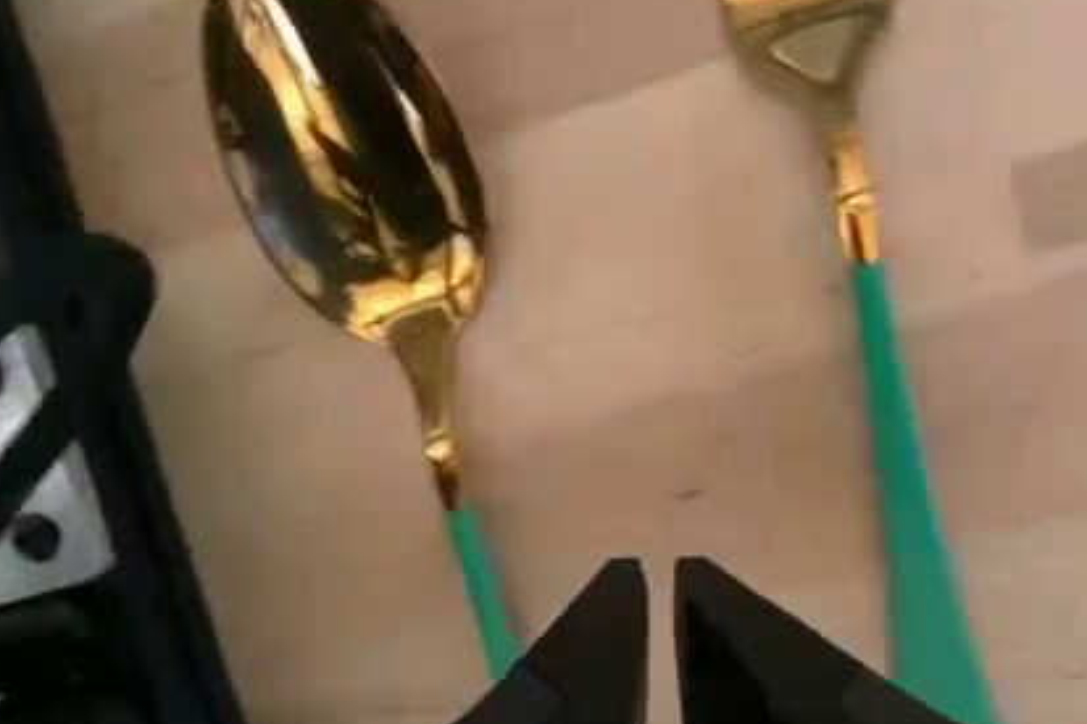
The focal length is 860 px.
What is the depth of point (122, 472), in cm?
16.7
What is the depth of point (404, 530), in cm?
17.6
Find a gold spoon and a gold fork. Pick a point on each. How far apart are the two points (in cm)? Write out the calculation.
Gold spoon: at (353, 206), depth: about 15.0 cm
Gold fork: at (843, 148), depth: about 14.1 cm
Offset in the image plane: about 8.4 cm
Depth offset = 15.0 - 14.1 = 0.9 cm
Total distance = sqrt(offset in the image plane^2 + depth offset^2) = sqrt(8.4^2 + 0.9^2) = 8.4 cm
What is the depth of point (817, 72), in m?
0.140
